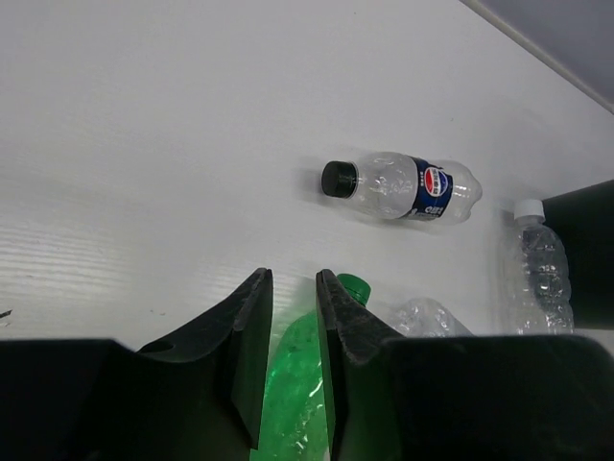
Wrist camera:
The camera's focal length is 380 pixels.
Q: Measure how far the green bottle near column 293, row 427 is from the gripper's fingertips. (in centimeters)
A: 13.5 cm
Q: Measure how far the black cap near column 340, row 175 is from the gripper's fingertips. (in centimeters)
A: 16.4 cm
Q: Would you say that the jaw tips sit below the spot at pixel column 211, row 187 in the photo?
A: yes
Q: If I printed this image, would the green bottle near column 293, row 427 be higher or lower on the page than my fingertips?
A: lower
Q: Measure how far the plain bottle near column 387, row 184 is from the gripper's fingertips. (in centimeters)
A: 18.2 cm
